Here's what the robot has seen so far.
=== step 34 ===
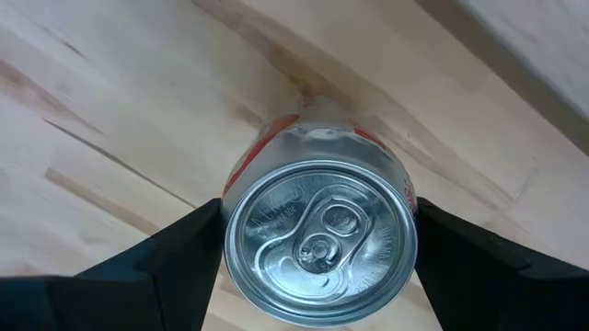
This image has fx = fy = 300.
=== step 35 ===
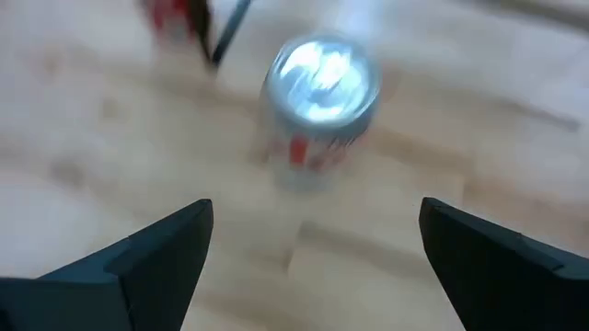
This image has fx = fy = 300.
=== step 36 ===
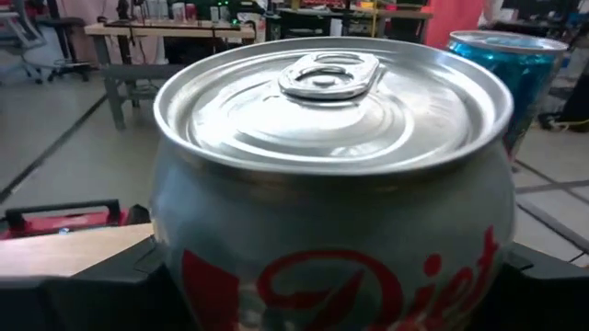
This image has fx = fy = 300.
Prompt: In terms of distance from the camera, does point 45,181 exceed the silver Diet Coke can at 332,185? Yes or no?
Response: yes

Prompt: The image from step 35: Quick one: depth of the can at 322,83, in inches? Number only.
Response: 5.8

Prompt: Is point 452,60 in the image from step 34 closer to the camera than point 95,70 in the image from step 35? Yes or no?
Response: yes

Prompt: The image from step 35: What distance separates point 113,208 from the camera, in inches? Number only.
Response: 9.7

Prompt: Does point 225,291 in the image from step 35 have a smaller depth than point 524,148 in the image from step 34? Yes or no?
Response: no

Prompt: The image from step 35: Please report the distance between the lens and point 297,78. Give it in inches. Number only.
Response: 5.8

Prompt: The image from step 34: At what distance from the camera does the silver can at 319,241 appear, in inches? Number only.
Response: 3.3

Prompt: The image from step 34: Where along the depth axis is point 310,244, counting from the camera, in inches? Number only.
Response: 3.3

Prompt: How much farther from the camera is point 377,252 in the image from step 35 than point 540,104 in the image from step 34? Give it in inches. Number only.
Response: 2.3

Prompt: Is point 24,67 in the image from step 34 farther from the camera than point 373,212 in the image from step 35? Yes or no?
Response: no

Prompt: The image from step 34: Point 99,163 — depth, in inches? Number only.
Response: 8.3

